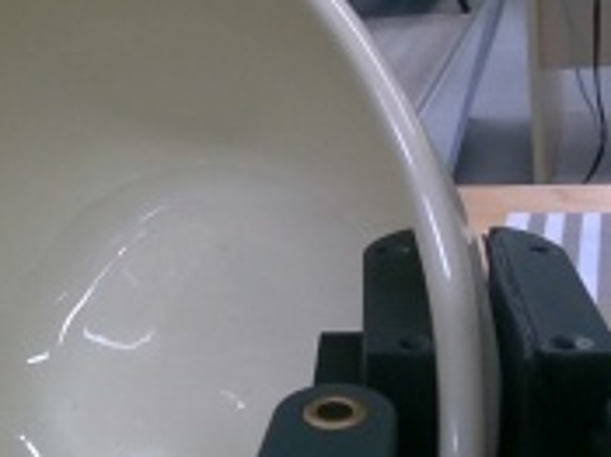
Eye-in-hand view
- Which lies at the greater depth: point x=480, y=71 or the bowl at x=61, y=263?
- point x=480, y=71
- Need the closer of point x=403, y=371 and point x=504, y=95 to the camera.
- point x=403, y=371
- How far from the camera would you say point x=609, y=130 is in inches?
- 79.8 in
